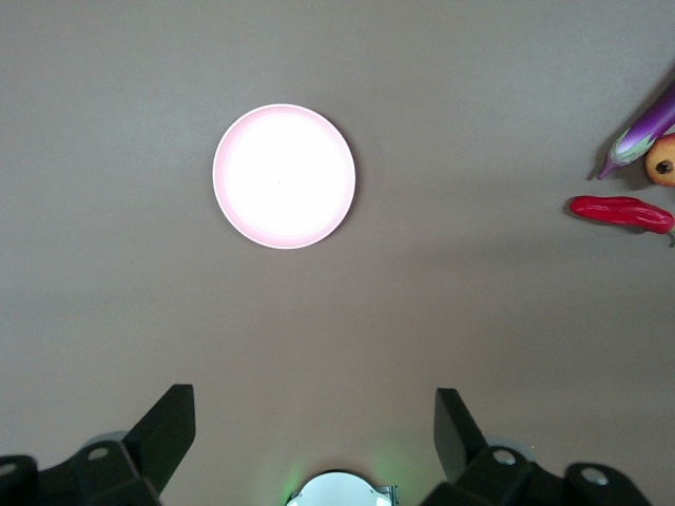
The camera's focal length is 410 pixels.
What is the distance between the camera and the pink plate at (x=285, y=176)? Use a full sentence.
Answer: In camera coordinates, the pink plate at (x=285, y=176) has a depth of 58.1 cm.
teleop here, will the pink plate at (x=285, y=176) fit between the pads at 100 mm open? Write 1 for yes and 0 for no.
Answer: 0
